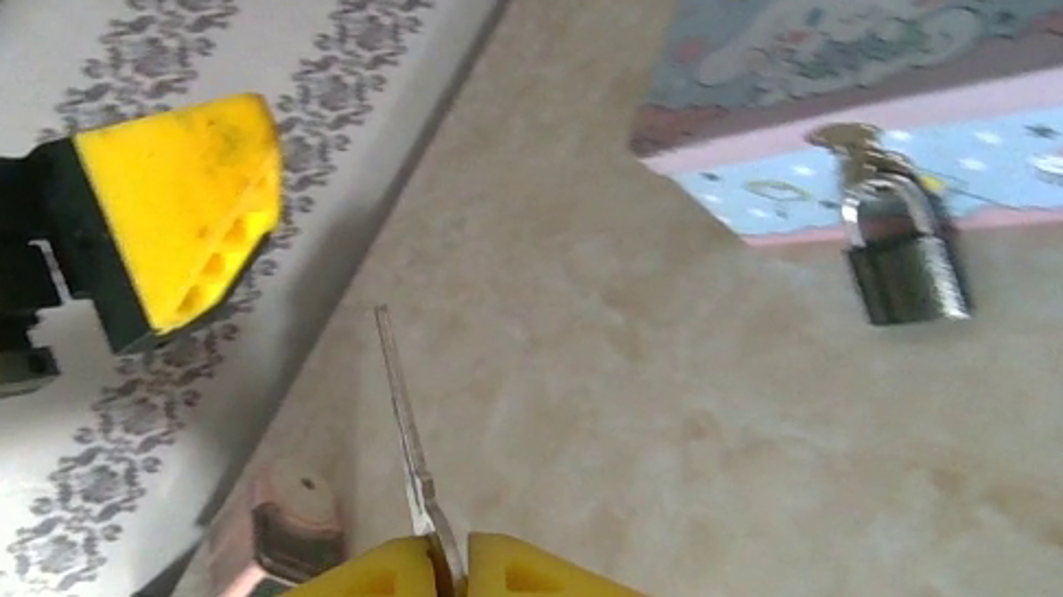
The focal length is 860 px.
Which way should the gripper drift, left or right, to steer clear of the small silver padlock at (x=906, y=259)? left
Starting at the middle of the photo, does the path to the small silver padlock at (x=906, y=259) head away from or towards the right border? towards
